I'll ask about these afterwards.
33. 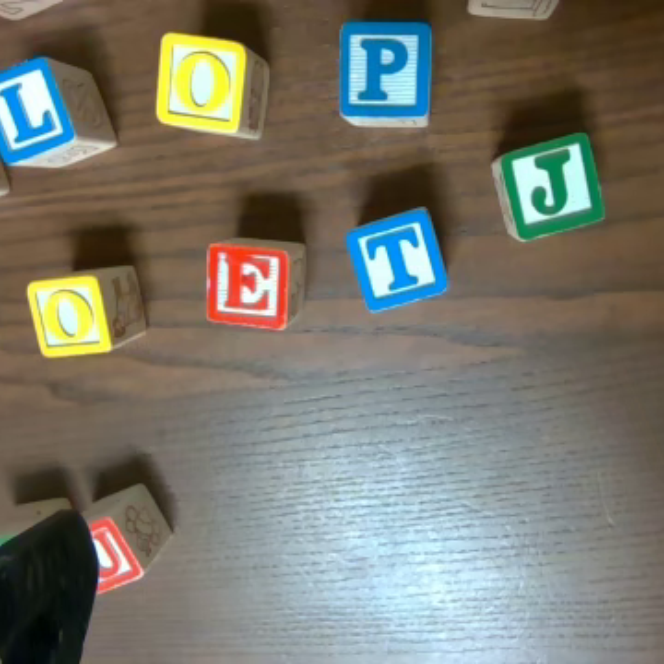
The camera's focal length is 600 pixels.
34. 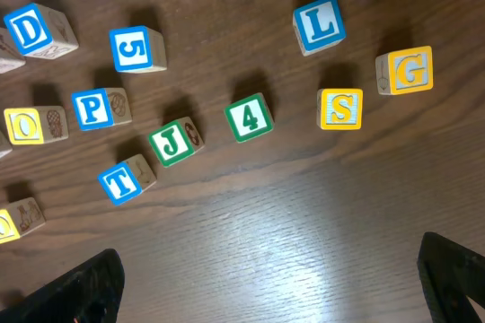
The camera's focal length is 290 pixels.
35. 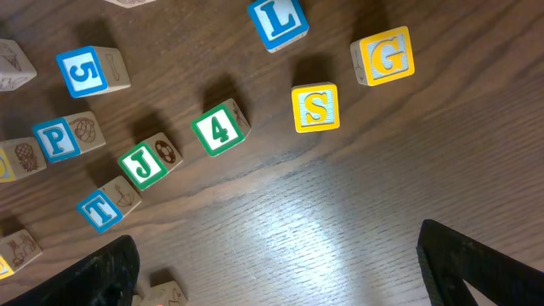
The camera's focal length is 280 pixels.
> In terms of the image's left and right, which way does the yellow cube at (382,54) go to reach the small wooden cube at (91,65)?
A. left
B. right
A.
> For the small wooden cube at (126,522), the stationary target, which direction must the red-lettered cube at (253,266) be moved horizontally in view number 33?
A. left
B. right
A.
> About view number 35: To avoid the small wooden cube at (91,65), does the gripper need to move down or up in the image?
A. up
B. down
B.
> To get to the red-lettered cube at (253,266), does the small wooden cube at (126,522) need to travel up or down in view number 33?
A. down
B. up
B.
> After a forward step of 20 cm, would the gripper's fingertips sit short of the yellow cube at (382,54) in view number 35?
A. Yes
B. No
B.
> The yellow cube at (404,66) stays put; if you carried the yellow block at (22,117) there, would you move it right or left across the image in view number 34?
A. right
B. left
A.
